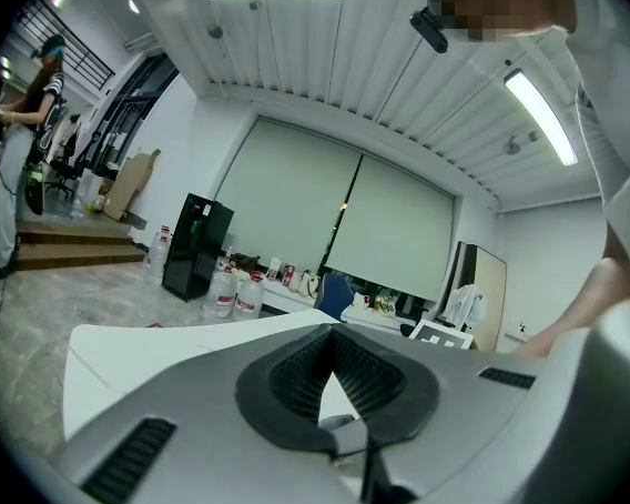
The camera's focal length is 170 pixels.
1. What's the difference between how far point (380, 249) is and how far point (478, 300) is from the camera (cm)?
91
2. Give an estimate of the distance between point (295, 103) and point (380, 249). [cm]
249
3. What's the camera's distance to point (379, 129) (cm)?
198
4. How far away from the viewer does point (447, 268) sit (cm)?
218
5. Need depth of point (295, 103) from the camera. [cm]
195
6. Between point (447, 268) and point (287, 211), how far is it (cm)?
259
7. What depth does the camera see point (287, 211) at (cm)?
227
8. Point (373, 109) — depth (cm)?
174
